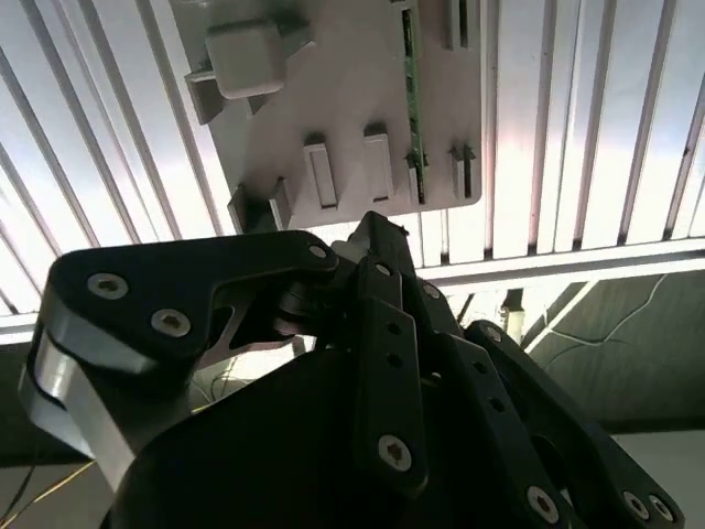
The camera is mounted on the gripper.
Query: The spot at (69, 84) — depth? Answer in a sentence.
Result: It's about 12.9 inches away.
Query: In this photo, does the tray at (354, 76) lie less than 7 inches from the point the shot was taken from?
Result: no
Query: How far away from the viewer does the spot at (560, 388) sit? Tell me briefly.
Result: About 4.3 inches.
